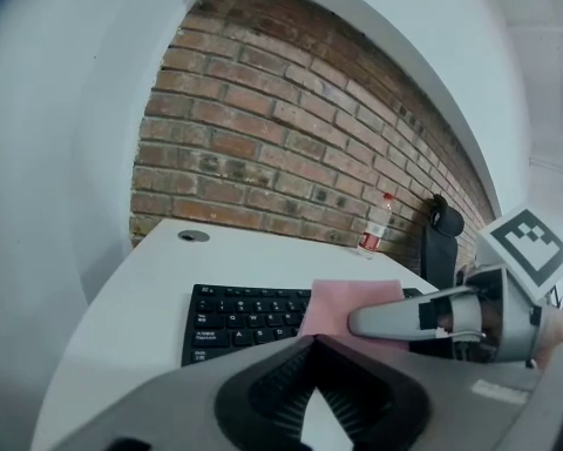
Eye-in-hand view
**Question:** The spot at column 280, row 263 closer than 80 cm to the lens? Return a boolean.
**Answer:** true

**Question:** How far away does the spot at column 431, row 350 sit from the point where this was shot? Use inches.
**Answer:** 3.7 in

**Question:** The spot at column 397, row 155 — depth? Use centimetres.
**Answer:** 57.4 cm

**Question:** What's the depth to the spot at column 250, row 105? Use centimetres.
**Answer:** 41.0 cm

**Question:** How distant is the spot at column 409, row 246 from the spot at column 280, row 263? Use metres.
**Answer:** 0.769 m

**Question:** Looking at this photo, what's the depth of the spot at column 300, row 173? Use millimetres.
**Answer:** 498 mm

